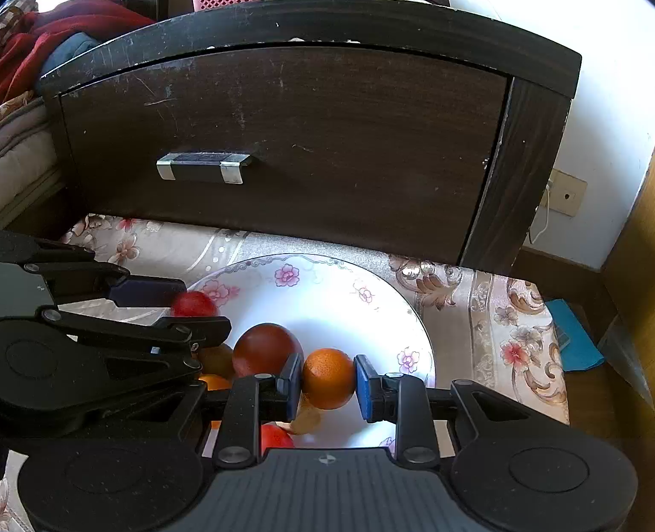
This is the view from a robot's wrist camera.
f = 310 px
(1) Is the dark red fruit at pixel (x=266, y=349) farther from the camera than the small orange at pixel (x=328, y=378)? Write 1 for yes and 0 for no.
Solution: 1
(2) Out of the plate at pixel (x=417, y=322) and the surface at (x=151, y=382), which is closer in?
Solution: The surface at (x=151, y=382).
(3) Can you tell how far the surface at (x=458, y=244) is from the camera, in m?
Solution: 0.244 m.
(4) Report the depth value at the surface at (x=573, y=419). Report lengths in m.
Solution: 0.419 m.
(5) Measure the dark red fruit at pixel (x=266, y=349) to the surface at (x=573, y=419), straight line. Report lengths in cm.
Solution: 62.4 cm.
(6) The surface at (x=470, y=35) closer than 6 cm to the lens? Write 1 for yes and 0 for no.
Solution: 0
